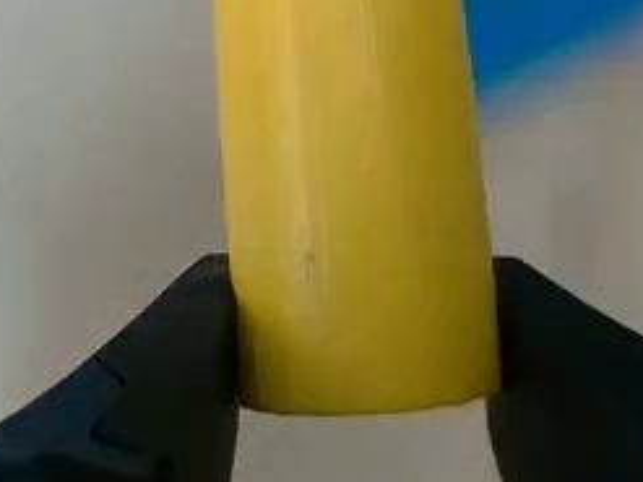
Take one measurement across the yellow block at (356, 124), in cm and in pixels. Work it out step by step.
Actual size ≈ 2.8 cm
Endpoints: (223, 134), (475, 116)
Apparent size = √((475 - 223)² + (134 - 116)²) = 253 px
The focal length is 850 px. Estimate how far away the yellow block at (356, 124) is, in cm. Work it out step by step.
Distance from the camera = focal length × actual size / apparent size = 850 × 2.8 / 253 = 9.4 cm
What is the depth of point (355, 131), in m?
0.09
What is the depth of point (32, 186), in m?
0.22
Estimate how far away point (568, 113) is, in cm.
24.6
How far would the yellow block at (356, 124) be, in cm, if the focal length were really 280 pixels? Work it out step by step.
Distance from the camera = focal length × actual size / apparent size = 280 × 2.8 / 253 = 3.1 cm
